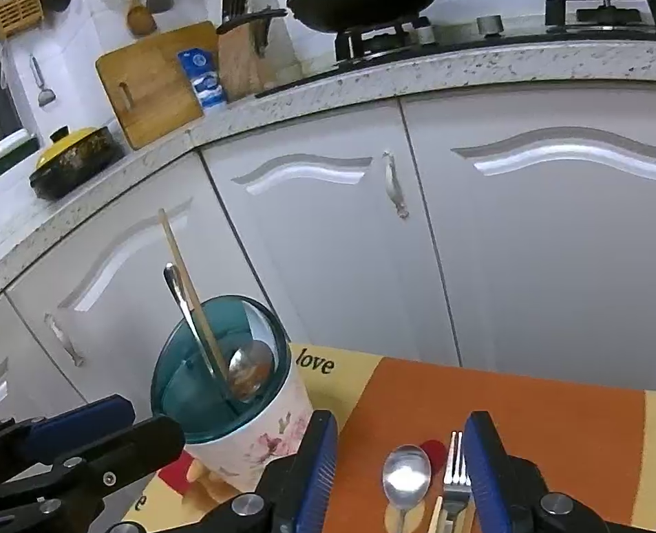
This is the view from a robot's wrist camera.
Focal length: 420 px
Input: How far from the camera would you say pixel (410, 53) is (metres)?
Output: It's 0.574 m away.
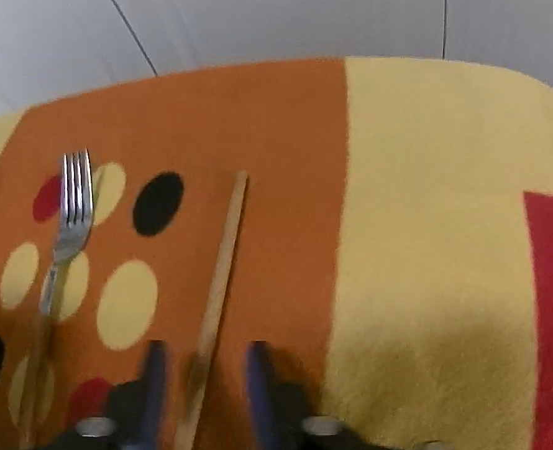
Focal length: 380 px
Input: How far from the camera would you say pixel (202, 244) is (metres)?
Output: It's 0.164 m away.
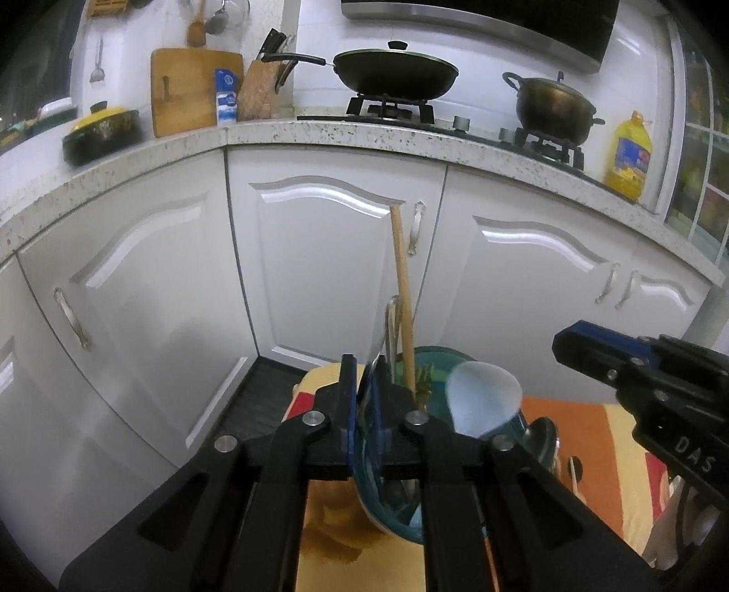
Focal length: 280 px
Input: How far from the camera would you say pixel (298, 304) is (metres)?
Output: It's 0.700 m away.
